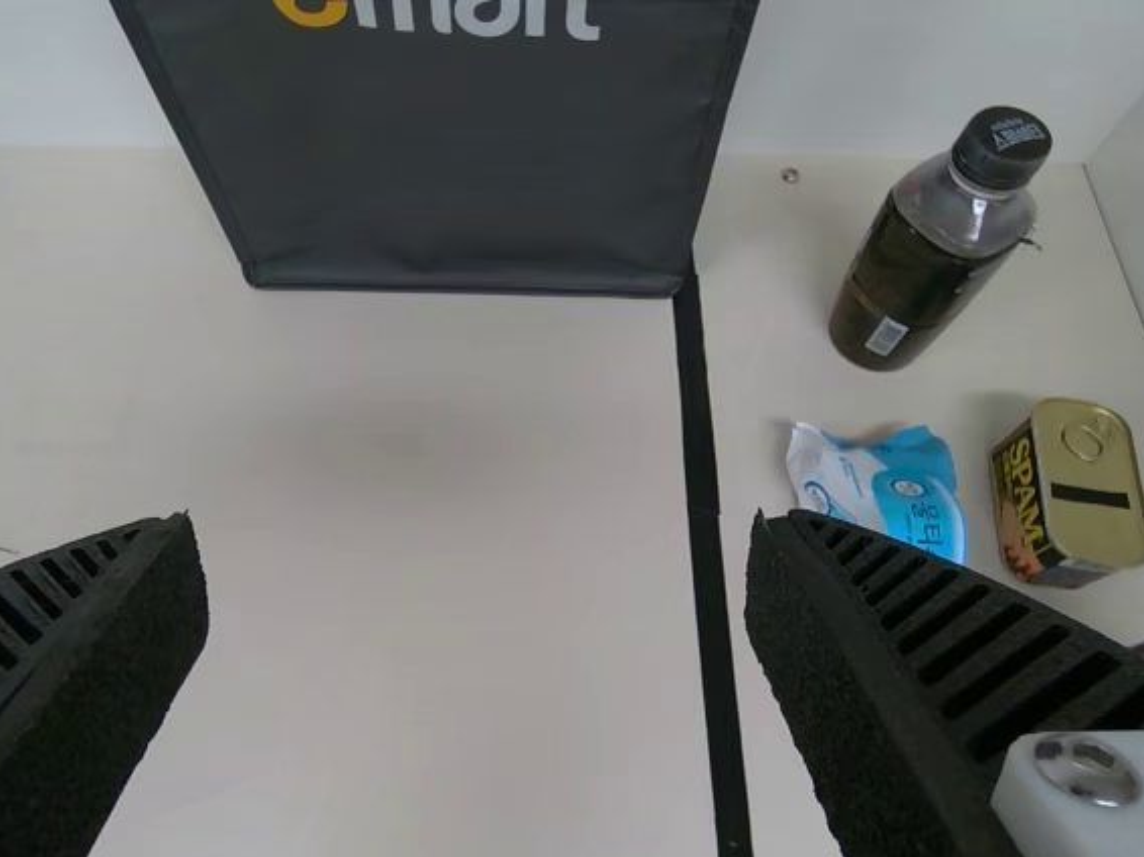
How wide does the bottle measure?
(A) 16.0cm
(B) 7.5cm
(B)
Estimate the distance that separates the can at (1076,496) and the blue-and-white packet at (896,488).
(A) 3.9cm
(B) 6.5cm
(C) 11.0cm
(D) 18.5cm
(C)
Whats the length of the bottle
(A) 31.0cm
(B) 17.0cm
(B)
